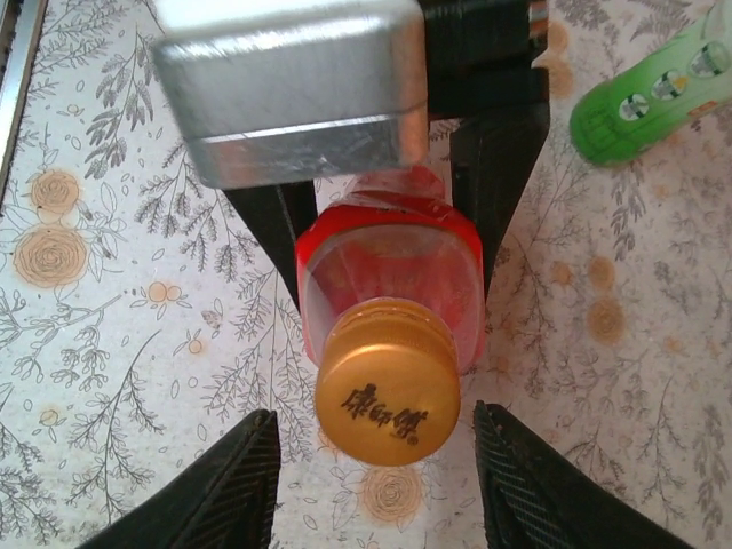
Going by the picture, should the green bottle located at [682, 80] be shifted right or left to make it less off-centre?
Answer:
Left.
If the robot's leftward approach in the camera view was meant to end in line with the green bottle located at [682, 80], which error did it make, stopped short or overshot?
Answer:
Overshot.
